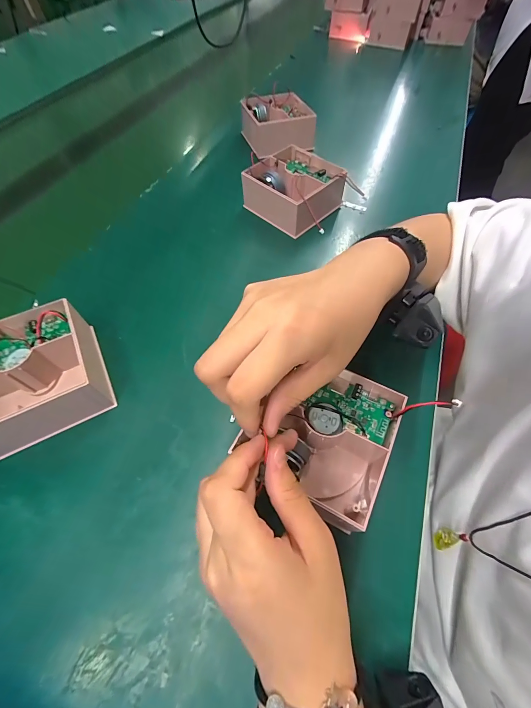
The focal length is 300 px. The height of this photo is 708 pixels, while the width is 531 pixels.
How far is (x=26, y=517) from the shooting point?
0.235 meters

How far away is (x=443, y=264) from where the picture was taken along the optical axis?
0.274 meters

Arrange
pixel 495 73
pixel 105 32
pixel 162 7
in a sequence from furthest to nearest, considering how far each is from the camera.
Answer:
1. pixel 162 7
2. pixel 105 32
3. pixel 495 73

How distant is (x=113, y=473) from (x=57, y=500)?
0.043 m

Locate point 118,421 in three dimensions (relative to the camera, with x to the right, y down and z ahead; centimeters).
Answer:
(-13.0, 5.9, 27.1)

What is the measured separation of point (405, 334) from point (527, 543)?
162mm

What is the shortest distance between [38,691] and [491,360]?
403 millimetres

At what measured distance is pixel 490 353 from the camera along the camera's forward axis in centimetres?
26.2

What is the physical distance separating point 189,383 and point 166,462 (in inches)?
3.09

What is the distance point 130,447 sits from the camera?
0.259 m

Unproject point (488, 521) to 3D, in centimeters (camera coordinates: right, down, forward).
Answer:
(17.7, 13.3, 23.6)

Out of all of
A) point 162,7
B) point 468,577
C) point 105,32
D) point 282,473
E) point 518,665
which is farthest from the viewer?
point 162,7

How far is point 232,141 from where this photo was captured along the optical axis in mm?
534

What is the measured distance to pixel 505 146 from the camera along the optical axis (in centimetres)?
82.2

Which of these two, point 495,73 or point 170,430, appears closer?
point 170,430

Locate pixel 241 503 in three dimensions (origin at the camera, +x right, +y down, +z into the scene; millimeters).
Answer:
(-11, 67, 136)

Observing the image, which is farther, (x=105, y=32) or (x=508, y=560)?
(x=105, y=32)

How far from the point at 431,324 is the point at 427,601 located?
0.924 feet

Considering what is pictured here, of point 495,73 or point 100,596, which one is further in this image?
point 495,73

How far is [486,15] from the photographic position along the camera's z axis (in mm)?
1000

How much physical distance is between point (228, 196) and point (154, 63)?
83.8 centimetres

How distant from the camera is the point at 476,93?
1010mm

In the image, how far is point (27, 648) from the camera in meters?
0.199
